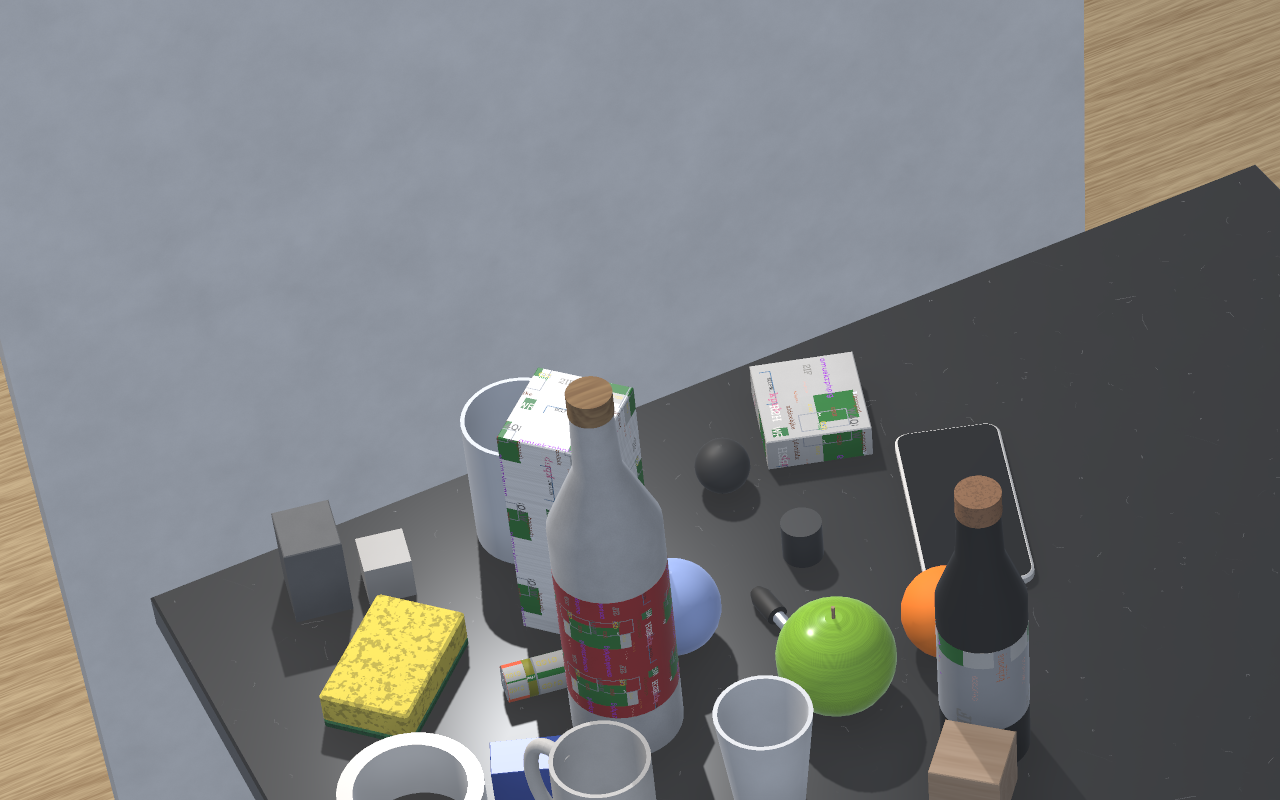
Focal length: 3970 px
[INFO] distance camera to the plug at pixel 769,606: 2.73 m
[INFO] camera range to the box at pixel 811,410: 2.85 m
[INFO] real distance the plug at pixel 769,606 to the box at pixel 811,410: 0.18 m
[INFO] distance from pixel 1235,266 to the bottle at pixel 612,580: 0.66 m
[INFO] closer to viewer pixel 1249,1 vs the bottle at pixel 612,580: the bottle at pixel 612,580
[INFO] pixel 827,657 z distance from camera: 2.62 m
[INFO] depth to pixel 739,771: 2.56 m
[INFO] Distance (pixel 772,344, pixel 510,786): 0.81 m
